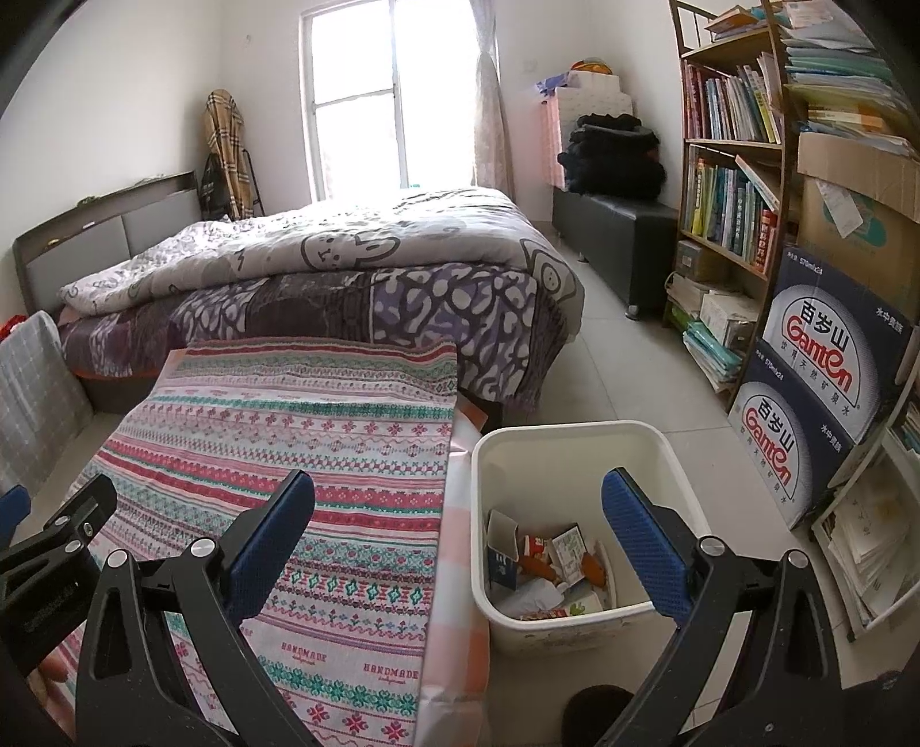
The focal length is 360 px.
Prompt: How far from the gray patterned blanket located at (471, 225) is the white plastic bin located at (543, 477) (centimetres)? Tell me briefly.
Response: About 46.8 cm, straight-line.

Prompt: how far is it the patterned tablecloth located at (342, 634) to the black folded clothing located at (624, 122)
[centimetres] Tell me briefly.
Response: Somewhere around 212.7 cm.

